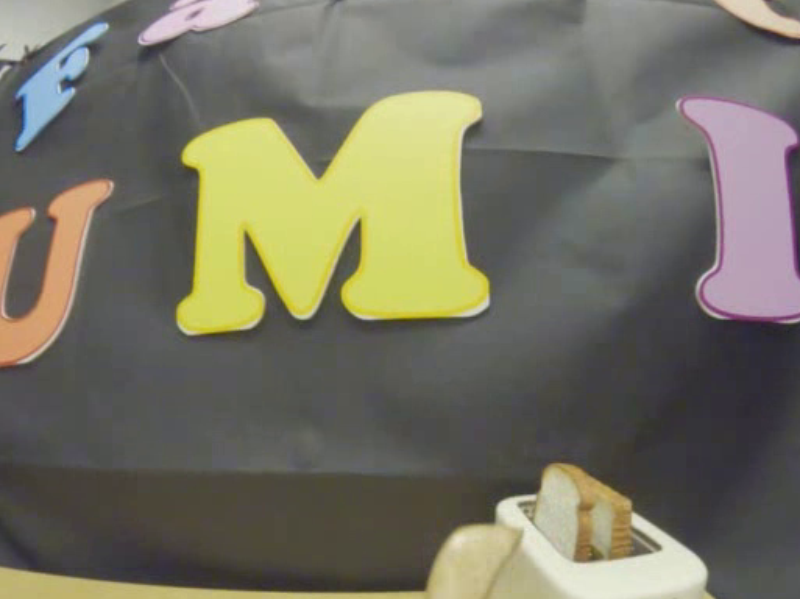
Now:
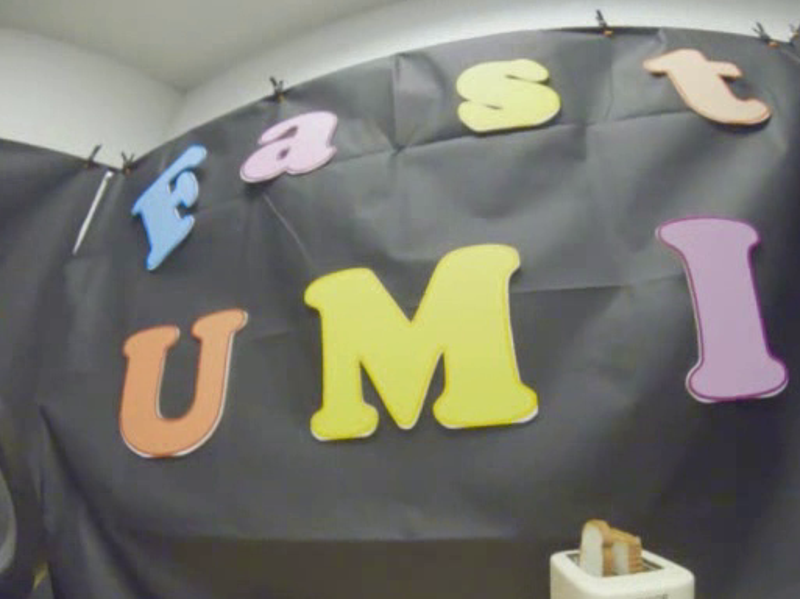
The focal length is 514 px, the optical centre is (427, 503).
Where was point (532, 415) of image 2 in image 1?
[481, 308]
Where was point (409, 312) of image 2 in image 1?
[318, 168]
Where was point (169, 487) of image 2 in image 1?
[13, 405]
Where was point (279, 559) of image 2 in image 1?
[143, 495]
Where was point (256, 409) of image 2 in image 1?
[112, 299]
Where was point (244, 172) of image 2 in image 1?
[143, 37]
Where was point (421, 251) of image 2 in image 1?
[346, 97]
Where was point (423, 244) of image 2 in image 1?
[349, 90]
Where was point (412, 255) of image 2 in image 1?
[332, 101]
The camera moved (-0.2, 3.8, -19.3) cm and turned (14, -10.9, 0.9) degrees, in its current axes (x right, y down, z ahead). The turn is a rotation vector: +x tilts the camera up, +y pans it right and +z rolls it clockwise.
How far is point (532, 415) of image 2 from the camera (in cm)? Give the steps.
Same point in image 1: (481, 308)
Lens distortion: too large to triangulate
Depth ≈ 68.5 cm
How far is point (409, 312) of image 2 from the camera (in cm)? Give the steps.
Same point in image 1: (318, 168)
Lens distortion: too large to triangulate
Depth ≈ 73.2 cm
